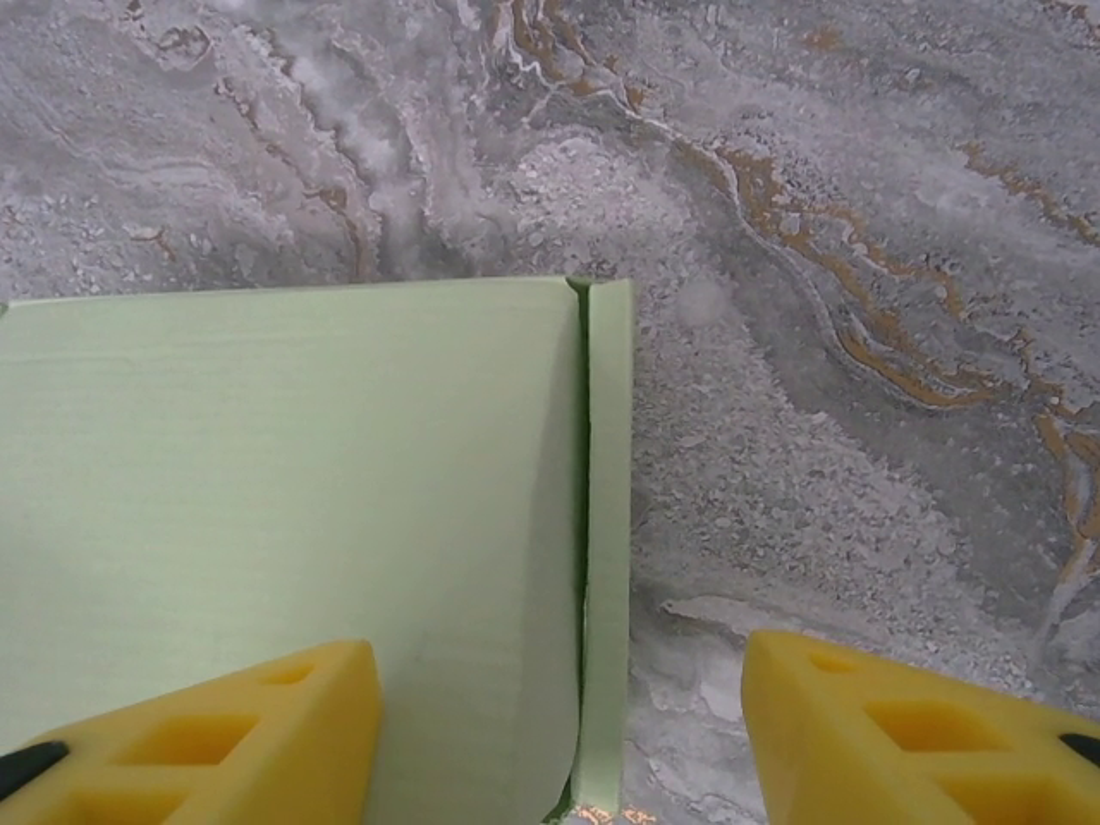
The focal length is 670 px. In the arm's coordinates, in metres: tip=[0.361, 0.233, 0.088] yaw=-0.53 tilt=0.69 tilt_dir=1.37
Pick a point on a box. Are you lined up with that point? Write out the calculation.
Box: pixel (294, 499)
Spot straight below the gripper: (635, 618)
Error right in the image ~ -0.052 m
Error up in the image ~ 0.026 m
Image right, in the arm's axes = (cos(yaw), sin(yaw)) = (cos(-0.53), sin(-0.53)) = (0.863, -0.506)
Image up, in the arm's axes = (-sin(yaw), cos(yaw)) = (0.506, 0.863)
Move = error right * image right + error up * image up = -0.052 * (0.863, -0.506) + 0.026 * (0.506, 0.863) = (-0.032, 0.049) m
New position = tip + move = (0.361, 0.233) + (-0.032, 0.049) = (0.329, 0.282) m
Length of the move = sqrt((-0.032)**2 + 0.049**2) = 0.059 m
Lined up (within 0.02 m)? 0.059 >= 0.02, so no
